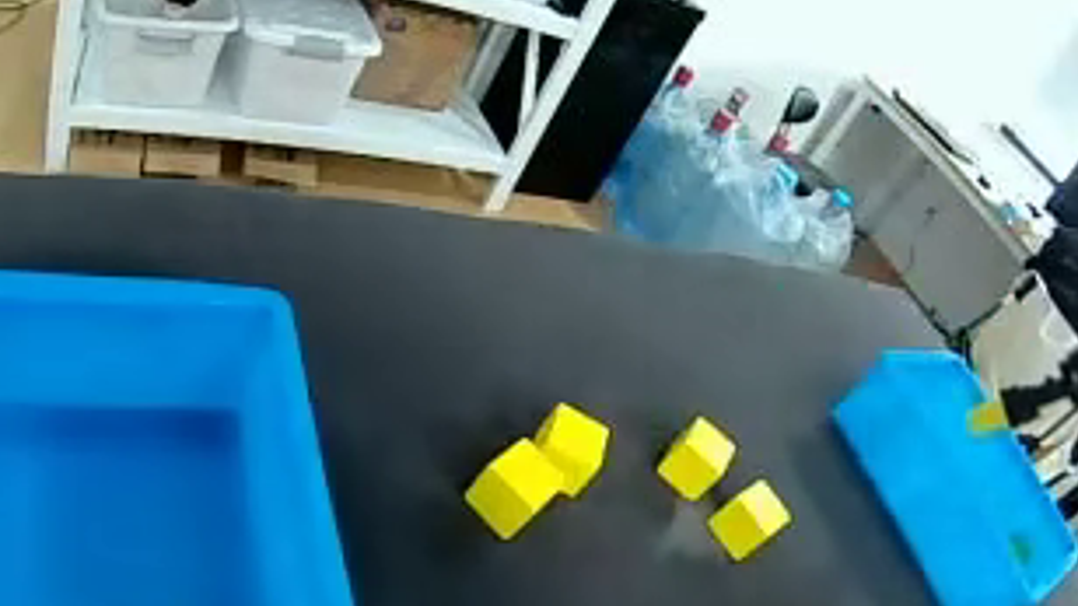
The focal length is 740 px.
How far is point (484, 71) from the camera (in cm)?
189.1
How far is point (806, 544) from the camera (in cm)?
42.9
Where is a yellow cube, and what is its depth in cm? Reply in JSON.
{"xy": [516, 485], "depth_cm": 33.1}
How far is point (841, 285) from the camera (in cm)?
75.3
